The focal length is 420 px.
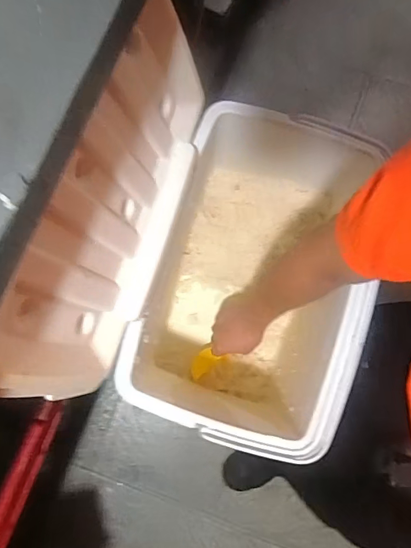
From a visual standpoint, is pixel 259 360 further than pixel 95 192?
Yes

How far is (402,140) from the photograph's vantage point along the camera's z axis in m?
1.758

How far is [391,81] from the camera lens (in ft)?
5.855

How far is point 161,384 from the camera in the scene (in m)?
0.803

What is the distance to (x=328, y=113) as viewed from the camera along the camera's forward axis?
1659 millimetres

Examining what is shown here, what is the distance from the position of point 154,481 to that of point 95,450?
0.215m

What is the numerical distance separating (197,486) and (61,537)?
433 millimetres

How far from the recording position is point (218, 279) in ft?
2.924

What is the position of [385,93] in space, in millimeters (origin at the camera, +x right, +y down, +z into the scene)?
(757, -771, 1749)

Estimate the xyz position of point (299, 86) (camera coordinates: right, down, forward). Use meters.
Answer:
(0.392, -0.801, 1.741)

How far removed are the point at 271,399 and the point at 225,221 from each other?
0.362m

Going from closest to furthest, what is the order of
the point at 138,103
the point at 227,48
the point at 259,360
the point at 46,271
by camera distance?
the point at 46,271 → the point at 138,103 → the point at 259,360 → the point at 227,48

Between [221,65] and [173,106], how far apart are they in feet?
3.866

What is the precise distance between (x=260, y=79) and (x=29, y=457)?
157.1 centimetres

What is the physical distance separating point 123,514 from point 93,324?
1.106 metres

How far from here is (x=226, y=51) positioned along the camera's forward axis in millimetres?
1513

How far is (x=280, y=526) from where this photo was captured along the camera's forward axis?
133.6 cm

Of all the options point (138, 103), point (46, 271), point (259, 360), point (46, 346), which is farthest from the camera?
point (259, 360)

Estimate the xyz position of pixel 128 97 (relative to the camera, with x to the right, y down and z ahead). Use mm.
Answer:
(-84, -191, 440)

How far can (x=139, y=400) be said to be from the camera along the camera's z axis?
54.4cm

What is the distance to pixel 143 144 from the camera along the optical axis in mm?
493

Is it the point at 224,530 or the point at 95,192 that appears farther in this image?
the point at 224,530

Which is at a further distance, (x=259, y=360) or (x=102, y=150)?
(x=259, y=360)
